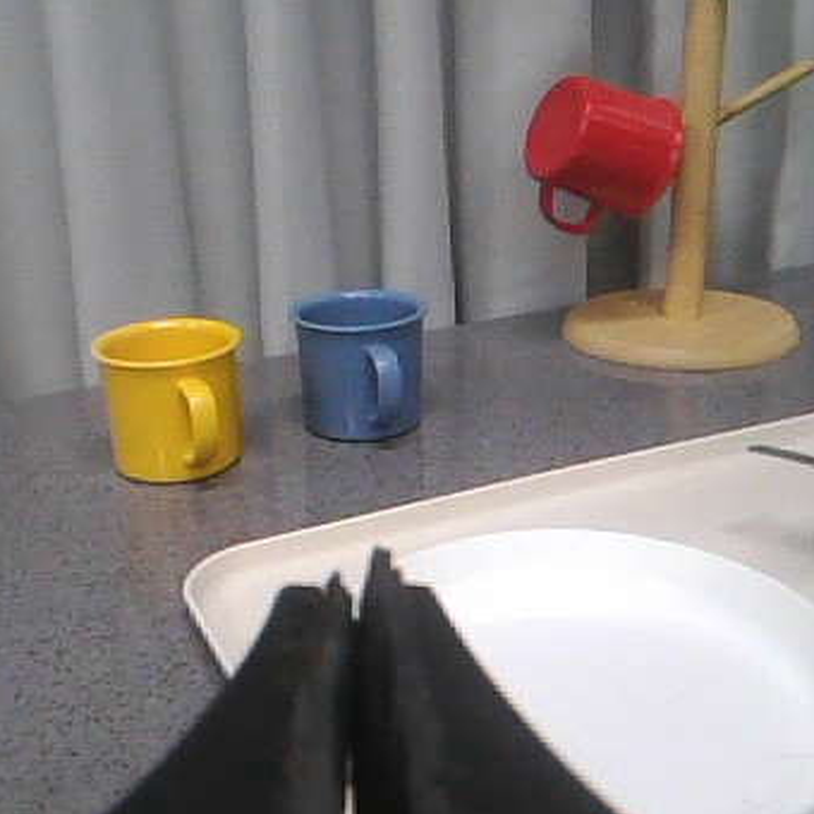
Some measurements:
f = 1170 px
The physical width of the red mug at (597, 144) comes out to 9 centimetres.
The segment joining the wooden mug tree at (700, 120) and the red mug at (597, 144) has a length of 9 centimetres.
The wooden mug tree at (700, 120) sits 74 centimetres from the camera.
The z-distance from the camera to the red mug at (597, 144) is 69 centimetres.
